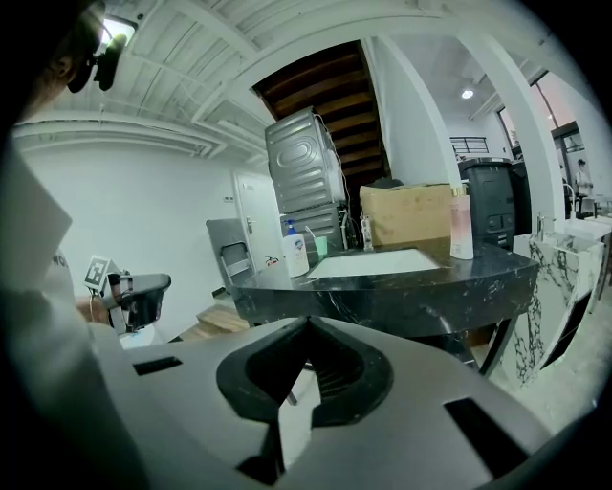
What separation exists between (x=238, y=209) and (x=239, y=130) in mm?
1378

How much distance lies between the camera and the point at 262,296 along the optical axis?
450 millimetres

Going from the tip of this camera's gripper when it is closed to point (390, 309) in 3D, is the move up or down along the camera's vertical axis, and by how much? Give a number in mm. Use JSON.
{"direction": "down", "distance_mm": 98}

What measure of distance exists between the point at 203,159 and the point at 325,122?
204.1 centimetres

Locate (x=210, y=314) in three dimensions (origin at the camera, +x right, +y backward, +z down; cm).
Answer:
(-129.7, -160.0, 91.3)

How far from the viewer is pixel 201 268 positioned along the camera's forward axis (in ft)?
5.90

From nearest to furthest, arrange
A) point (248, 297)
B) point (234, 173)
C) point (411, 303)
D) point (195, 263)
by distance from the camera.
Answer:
1. point (411, 303)
2. point (248, 297)
3. point (195, 263)
4. point (234, 173)

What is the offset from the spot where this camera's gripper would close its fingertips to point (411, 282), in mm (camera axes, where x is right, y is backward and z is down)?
(247, -183, 33)

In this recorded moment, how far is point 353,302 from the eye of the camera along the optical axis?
0.33 m

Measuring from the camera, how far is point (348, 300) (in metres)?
0.34

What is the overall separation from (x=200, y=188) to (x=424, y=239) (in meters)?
2.76

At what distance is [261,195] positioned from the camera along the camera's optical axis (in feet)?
10.61

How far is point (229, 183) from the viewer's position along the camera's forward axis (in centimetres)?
242.3

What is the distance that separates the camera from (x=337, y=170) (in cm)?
107.9

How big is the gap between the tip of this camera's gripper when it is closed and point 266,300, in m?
0.39

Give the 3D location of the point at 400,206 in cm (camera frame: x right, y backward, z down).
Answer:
(45.4, -63.1, -19.6)

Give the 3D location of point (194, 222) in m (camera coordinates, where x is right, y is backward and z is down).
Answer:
(-1.664, -1.779, -0.341)

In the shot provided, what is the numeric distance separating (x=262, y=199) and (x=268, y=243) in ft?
3.48

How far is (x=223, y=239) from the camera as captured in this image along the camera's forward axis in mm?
1999

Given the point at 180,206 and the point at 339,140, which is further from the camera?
the point at 339,140

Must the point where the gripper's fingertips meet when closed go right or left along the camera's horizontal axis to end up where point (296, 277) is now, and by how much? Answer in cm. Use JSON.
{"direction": "left", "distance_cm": 3.4}

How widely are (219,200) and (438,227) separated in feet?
9.22

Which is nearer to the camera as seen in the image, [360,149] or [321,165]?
[321,165]

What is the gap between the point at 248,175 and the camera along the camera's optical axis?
113.29 inches

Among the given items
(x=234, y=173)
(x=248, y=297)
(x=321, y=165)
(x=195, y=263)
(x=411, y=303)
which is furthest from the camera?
(x=234, y=173)

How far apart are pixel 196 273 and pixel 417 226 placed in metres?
2.44

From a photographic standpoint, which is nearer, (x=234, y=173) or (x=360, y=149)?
(x=360, y=149)
